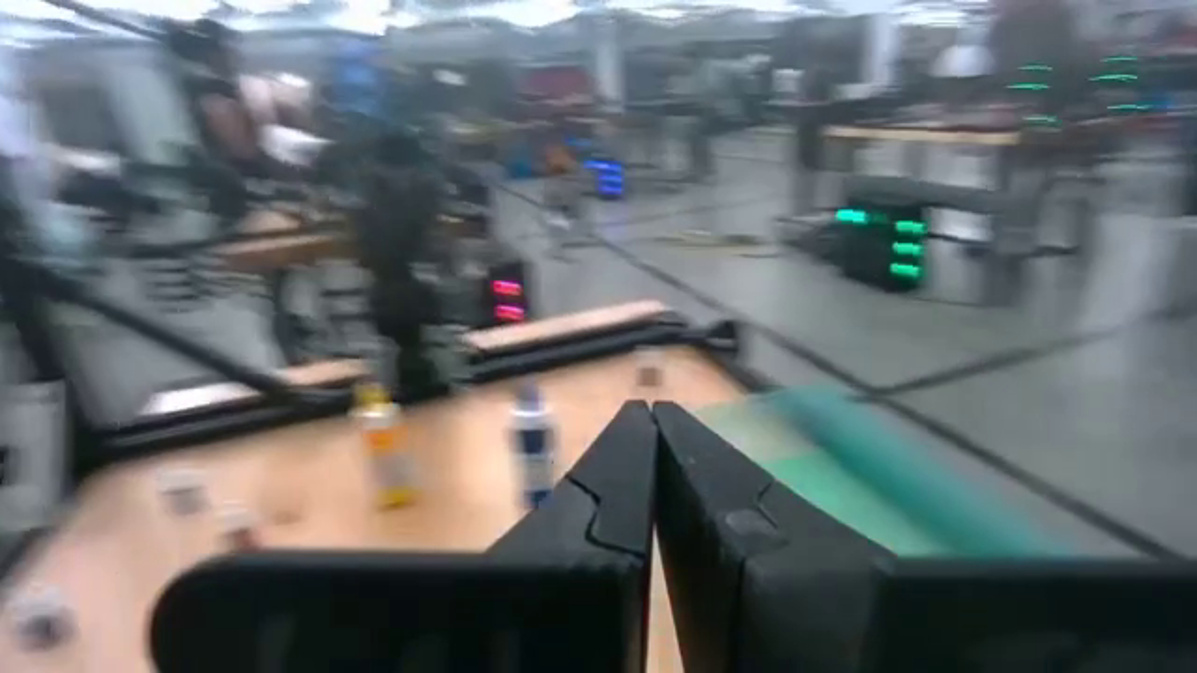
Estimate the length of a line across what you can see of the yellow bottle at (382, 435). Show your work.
Actual size: about 11.4 cm
Opposite edges: (368, 384), (402, 503)
Size in the image = sqrt((402 - 368)^2 + (503 - 384)^2) = 124 px
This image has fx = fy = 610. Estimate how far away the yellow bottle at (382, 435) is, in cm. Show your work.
Distance = focal length * actual size / size in the image = 610 * 11.4 / 124 = 56.1 cm
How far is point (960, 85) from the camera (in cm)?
346.4
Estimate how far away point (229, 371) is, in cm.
68.4
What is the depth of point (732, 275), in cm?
414.2
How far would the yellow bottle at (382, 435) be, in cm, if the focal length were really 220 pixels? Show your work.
Distance = focal length * actual size / size in the image = 220 * 11.4 / 124 = 20.2 cm
